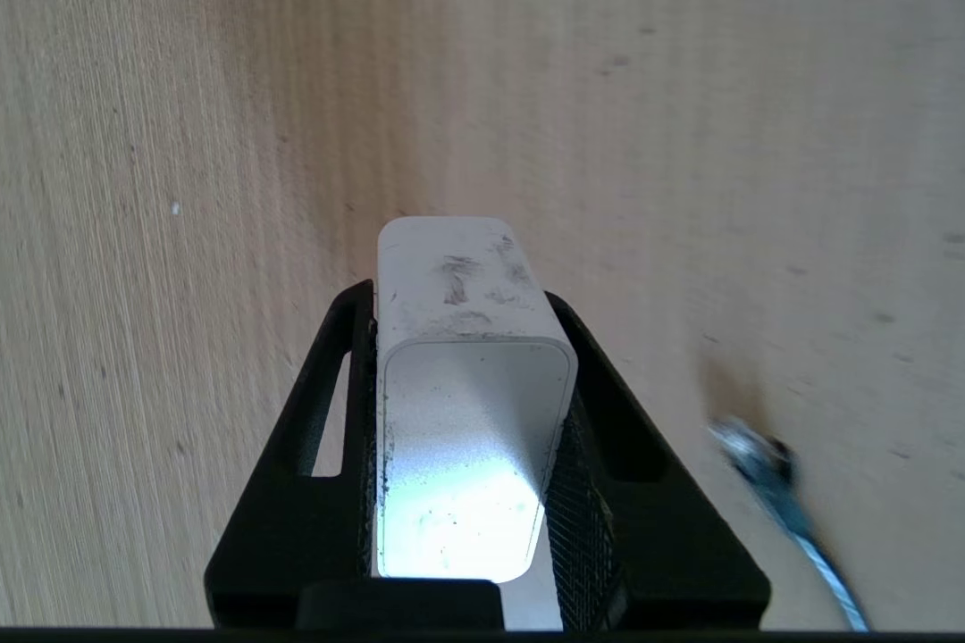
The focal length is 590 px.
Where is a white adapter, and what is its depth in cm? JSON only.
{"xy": [466, 356], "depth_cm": 9.0}
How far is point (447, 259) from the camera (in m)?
0.11
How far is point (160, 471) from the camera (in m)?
0.18
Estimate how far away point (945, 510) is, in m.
0.20
